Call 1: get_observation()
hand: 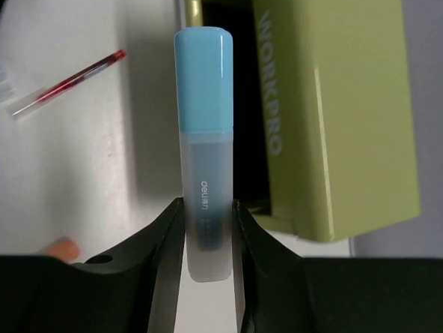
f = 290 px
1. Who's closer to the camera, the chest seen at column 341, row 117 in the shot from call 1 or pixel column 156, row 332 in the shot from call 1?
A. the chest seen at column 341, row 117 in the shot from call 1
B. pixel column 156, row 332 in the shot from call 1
B
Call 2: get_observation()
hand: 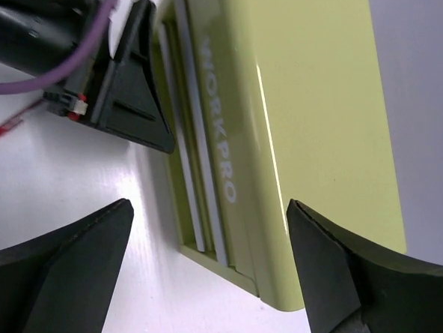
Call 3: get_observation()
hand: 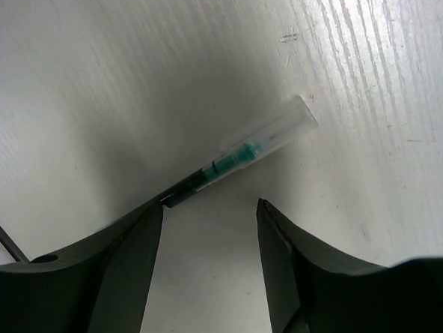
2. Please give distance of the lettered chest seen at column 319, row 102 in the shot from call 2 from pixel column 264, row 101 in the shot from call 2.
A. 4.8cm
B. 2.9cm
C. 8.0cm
A
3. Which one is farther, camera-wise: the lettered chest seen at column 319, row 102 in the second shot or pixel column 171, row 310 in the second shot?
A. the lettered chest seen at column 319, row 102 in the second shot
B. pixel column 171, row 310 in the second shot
B
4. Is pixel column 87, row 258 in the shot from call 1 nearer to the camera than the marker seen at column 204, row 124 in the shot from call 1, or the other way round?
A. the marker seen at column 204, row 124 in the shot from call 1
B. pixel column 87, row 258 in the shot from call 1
A
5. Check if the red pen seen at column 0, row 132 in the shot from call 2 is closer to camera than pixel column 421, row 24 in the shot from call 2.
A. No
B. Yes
B
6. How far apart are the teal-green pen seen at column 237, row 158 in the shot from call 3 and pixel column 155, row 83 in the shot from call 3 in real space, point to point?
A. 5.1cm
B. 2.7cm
A
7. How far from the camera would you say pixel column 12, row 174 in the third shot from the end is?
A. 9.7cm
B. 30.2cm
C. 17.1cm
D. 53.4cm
B
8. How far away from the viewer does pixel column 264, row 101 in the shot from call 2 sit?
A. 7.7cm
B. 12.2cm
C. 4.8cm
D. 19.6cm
D
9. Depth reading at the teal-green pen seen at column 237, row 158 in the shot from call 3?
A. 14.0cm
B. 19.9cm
A
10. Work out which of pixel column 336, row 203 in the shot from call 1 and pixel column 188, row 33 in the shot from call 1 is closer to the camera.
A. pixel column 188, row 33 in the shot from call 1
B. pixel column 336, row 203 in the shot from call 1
A
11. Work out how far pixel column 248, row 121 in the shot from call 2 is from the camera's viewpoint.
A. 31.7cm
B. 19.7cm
B
